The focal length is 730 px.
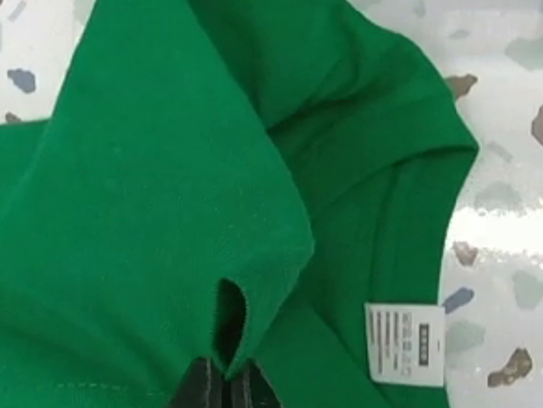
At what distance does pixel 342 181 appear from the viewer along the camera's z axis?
0.961 feet

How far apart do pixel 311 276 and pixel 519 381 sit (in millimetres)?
90

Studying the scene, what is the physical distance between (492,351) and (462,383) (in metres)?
0.017

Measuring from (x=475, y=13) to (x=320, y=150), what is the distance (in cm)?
8.1

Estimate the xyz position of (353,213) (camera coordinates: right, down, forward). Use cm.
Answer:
(3.2, 0.4, 29.3)

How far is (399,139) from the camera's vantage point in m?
0.291

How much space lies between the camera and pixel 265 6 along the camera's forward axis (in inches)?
11.38

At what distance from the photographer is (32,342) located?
0.946 ft

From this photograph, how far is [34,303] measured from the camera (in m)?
0.282

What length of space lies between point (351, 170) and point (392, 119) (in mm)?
25

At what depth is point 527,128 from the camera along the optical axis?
0.956 feet

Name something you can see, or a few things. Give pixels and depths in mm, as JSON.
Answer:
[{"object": "neck label", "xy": [405, 346], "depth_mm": 282}]

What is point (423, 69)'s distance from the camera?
291 mm

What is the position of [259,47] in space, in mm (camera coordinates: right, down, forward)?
(-5, -60, 288)

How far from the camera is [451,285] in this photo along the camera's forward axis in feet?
0.944

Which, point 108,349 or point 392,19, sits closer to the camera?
point 108,349
